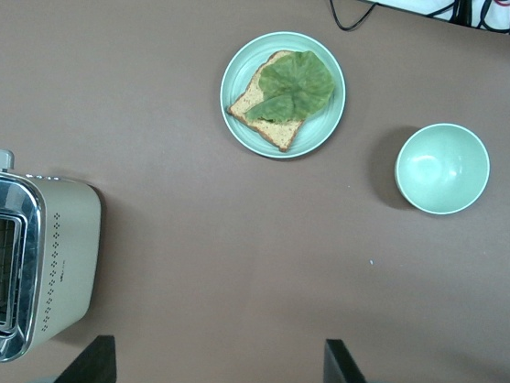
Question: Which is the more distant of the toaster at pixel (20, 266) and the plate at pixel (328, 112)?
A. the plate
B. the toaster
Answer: A. the plate

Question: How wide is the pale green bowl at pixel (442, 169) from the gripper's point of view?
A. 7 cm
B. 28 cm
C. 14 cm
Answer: C. 14 cm

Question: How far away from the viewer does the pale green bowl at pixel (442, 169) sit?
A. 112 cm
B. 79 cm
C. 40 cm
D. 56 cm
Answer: D. 56 cm

